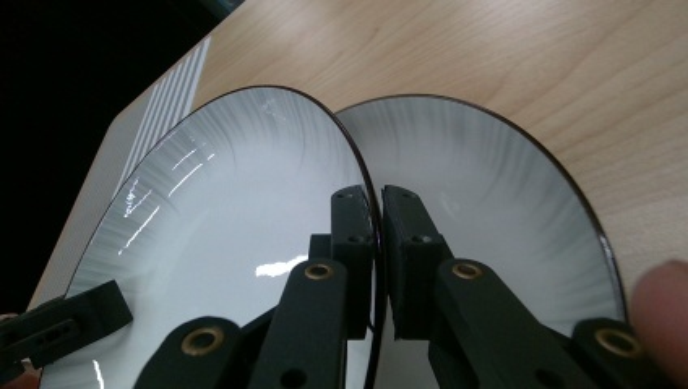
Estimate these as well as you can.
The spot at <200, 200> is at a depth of 19.6cm.
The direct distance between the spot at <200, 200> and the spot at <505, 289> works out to 17.2cm.
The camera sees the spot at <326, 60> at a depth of 28.3cm.
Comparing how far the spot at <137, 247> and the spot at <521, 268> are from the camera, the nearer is the spot at <521, 268>.
